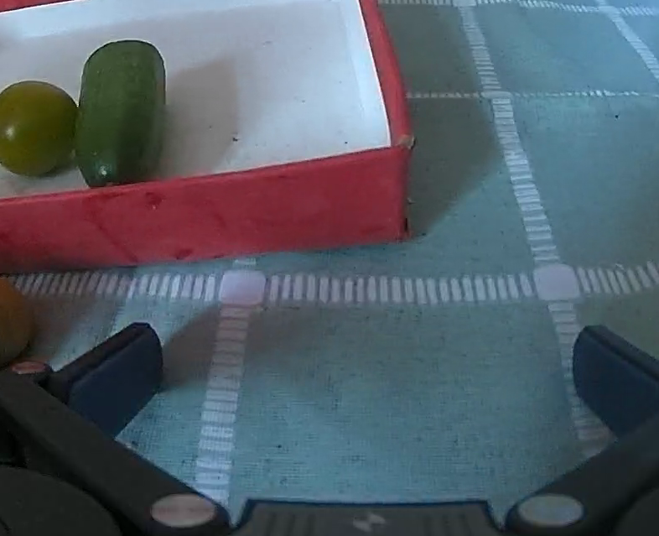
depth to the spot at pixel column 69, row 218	0.17 m
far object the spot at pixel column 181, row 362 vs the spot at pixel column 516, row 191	the spot at pixel column 516, row 191
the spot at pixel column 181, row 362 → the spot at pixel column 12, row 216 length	0.06 m
